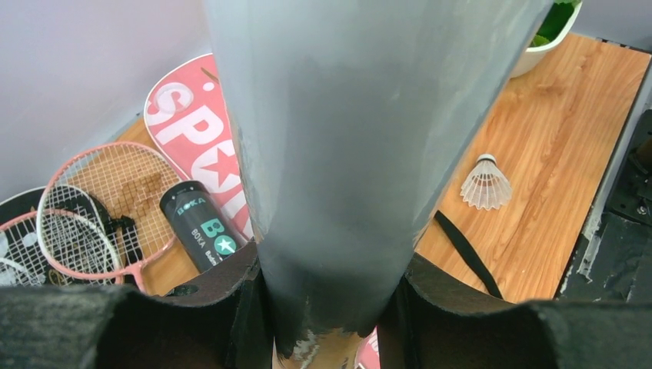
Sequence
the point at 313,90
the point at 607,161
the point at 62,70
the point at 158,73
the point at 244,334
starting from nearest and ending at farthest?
the point at 313,90, the point at 244,334, the point at 607,161, the point at 62,70, the point at 158,73

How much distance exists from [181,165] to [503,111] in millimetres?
524

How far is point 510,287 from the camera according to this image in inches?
3.14

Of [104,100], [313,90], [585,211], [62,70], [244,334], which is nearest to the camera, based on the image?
[313,90]

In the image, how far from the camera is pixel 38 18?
0.458 meters

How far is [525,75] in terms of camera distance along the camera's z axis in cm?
56.9

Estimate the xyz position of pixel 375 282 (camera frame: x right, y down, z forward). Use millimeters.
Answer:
(11, 23, 81)

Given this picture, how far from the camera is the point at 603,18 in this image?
62.6 centimetres

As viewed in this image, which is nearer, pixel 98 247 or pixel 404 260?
pixel 404 260

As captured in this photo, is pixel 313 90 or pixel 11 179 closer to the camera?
pixel 313 90

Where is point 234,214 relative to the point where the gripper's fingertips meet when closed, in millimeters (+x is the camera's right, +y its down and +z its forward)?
(-138, 21, 327)

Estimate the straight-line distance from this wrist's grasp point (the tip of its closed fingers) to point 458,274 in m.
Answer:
0.067

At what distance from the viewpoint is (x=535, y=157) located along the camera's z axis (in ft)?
1.603

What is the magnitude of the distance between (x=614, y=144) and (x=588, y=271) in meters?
0.215

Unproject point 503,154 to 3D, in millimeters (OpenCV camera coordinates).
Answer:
(257, -49, 496)

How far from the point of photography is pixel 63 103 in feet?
1.736

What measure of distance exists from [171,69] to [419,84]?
2.371 feet

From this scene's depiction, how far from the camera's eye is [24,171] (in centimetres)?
52.9

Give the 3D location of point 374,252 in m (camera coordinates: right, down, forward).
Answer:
(0.009, 0.014, 0.071)

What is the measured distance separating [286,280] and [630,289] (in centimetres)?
47.9

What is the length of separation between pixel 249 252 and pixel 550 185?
1.605 feet

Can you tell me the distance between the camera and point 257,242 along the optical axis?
0.083 meters

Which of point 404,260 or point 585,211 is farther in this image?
point 585,211

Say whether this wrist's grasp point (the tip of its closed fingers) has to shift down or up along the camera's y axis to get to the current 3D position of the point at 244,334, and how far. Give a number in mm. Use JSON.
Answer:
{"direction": "down", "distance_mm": 17}

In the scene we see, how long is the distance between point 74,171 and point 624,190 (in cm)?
82.6

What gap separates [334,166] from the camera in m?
0.055

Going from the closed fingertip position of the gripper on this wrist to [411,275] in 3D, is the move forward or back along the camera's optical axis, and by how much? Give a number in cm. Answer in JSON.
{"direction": "back", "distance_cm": 5.9}
